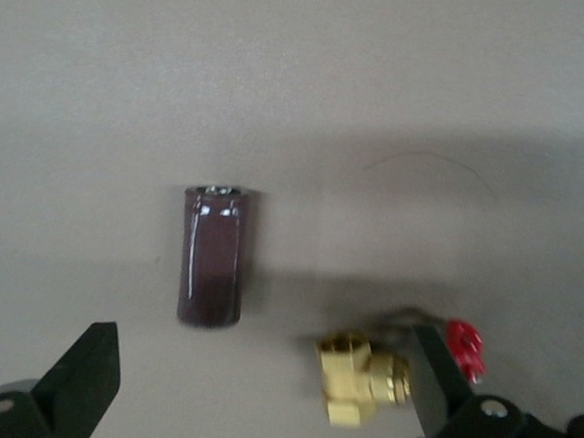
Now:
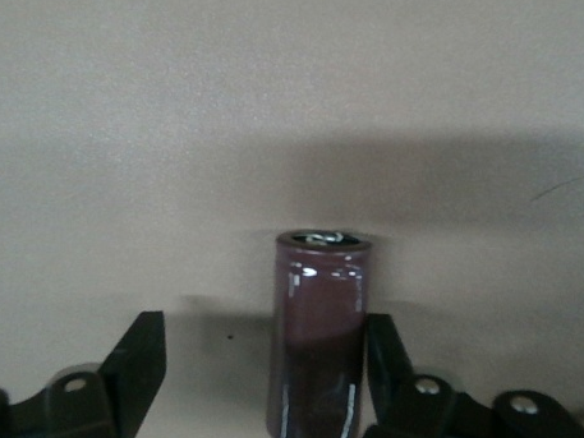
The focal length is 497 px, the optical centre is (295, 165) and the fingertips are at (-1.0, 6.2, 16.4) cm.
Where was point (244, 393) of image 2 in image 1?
[165, 295]
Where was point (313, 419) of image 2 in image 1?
[208, 308]
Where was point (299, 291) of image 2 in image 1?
[198, 224]
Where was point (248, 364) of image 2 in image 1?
[169, 276]
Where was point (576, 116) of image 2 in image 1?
[395, 114]
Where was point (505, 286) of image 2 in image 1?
[343, 228]
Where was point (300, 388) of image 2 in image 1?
[200, 289]
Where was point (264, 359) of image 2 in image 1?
[178, 272]
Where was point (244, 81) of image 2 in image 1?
[170, 80]
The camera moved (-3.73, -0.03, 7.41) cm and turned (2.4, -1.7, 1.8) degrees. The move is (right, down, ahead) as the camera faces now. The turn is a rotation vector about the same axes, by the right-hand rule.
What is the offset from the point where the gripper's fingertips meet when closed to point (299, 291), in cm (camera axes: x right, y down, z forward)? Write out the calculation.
In image 1: (198, 224)
Lens distortion: small
Without the rotation = (198, 224) rotated by (-2.4, 1.7, -1.8) degrees = (215, 248)
Parallax in x = 215 - 299 = -84 px
Pixels from centre = 215 - 295 = -80 px
Depth = (focal length · move right - pixels from centre · move ahead) / parallax = (497 · (-3.73) - (-80) · 7.41) / (-84) = (-1853.81 - (-592.8)) / (-84) = -1261.01 / (-84) = 15.0 cm
Right of the camera = (x - centre x) · depth / focal length = (299 - 295) · 15.0 / 497 = 0.1 cm
Down from the camera = (y - centre y) · depth / focal length = (291 - 165) · 15.0 / 497 = 3.8 cm
Offset = (right, down, depth) - fingertips = (0.1, 3.8, 15.0) - (-1.0, 6.2, 16.4) = (1.1, -2.4, -1.4) cm
If I closed now, would that point be between the fingertips? no
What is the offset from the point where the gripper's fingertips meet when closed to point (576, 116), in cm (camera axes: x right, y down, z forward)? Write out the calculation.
In image 1: (395, 114)
Lens distortion: small
Without the rotation = (395, 114) rotated by (-2.4, 1.7, -1.8) degrees = (409, 131)
Parallax in x = 409 - 576 = -167 px
Pixels from centre = 409 - 295 = 114 px
Depth = (focal length · move right - pixels from centre · move ahead) / parallax = (497 · (-3.73) - 114 · 7.41) / (-167) = (-1853.81 - 844.74) / (-167) = -2698.55 / (-167) = 16.2 cm
Right of the camera = (x - centre x) · depth / focal length = (576 - 295) · 16.2 / 497 = 9.2 cm
Down from the camera = (y - centre y) · depth / focal length = (116 - 165) · 16.2 / 497 = -1.6 cm
Offset = (right, down, depth) - fingertips = (9.2, -1.6, 16.2) - (-1.0, 6.2, 16.4) = (10.2, -7.8, -0.2) cm
If I closed now, would that point be between the fingertips? no
